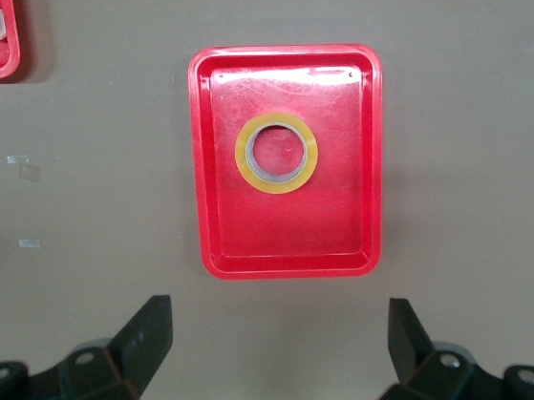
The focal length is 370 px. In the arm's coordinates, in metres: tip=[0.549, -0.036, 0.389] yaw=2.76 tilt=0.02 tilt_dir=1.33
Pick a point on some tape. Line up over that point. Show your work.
Tape: pixel (278, 184)
Spot straight below the gripper: (297, 183)
Gap right in the image: about -0.025 m
Gap up in the image: about -0.002 m
Image right, in the arm's axes = (cos(yaw), sin(yaw)) = (cos(2.76), sin(2.76)) = (-0.928, 0.372)
Image up, in the arm's axes = (-sin(yaw), cos(yaw)) = (-0.372, -0.928)
Move = gap right * image right + gap up * image up = -0.025 * (-0.928, 0.372) + (-0.002) * (-0.372, -0.928) = (0.024, -0.007) m
Target = tip + move = (0.549, -0.036) + (0.024, -0.007) = (0.573, -0.043) m
Length of the move = sqrt(0.024^2 + (-0.007)^2) = 0.025 m
Lined up already (within 0.02 m)? 0.025 >= 0.02, so no
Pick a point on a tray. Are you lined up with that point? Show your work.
Tray: pixel (286, 229)
Spot straight below the gripper: (297, 183)
Gap right in the image: about -0.019 m
Gap up in the image: about -0.080 m
Image right, in the arm's axes = (cos(yaw), sin(yaw)) = (cos(2.76), sin(2.76)) = (-0.928, 0.372)
Image up, in the arm's axes = (-sin(yaw), cos(yaw)) = (-0.372, -0.928)
Move = gap right * image right + gap up * image up = -0.019 * (-0.928, 0.372) + (-0.080) * (-0.372, -0.928) = (0.047, 0.067) m
Target = tip + move = (0.549, -0.036) + (0.047, 0.067) = (0.596, 0.031) m
Length of the move = sqrt(0.047^2 + 0.067^2) = 0.082 m
Lined up (within 0.02 m)? 0.082 >= 0.02, so no
